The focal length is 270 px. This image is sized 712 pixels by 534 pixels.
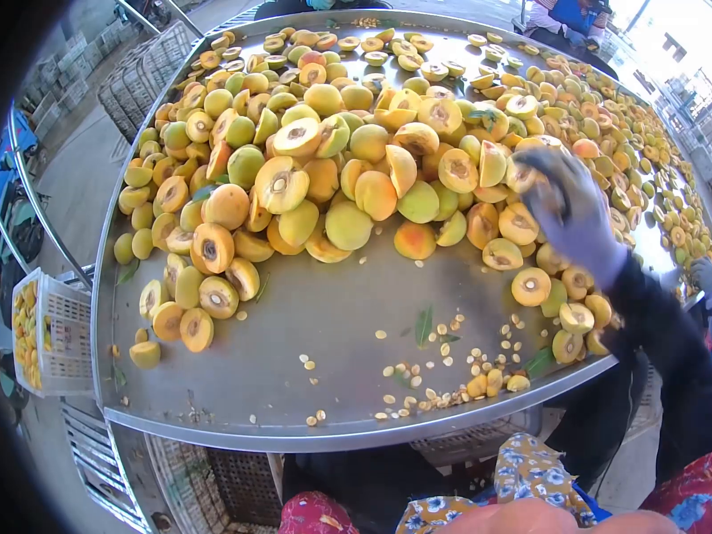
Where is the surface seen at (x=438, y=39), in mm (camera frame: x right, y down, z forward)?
(232, -740, 621)

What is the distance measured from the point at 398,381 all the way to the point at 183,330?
0.31m

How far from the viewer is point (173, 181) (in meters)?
0.38

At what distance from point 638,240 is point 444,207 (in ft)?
2.07

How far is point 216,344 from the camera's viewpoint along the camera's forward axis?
1.145 ft

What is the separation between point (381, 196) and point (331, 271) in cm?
13.3

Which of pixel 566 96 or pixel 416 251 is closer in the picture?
pixel 416 251

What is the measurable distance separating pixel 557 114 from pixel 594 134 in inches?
6.38

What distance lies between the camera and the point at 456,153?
0.33m

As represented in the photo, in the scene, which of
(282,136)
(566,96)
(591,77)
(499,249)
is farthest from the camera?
(591,77)

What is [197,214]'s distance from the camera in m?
0.37

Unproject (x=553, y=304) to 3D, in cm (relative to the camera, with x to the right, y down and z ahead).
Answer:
(31.5, 6.3, 35.3)

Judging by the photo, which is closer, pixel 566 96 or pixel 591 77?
pixel 566 96

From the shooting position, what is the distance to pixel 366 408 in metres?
0.33

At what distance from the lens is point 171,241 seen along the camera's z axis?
35.1 cm

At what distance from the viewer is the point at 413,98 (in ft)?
1.20

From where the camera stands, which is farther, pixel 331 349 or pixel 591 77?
pixel 591 77

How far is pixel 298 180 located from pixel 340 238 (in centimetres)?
8.8

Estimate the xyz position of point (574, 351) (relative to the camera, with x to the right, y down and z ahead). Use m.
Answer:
(0.341, 0.139, 0.314)

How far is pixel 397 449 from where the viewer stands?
392mm

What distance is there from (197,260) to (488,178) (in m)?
0.41

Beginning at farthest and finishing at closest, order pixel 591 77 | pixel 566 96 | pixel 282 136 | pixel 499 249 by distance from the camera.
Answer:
pixel 591 77, pixel 566 96, pixel 499 249, pixel 282 136

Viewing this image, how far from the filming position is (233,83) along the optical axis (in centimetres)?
41.9
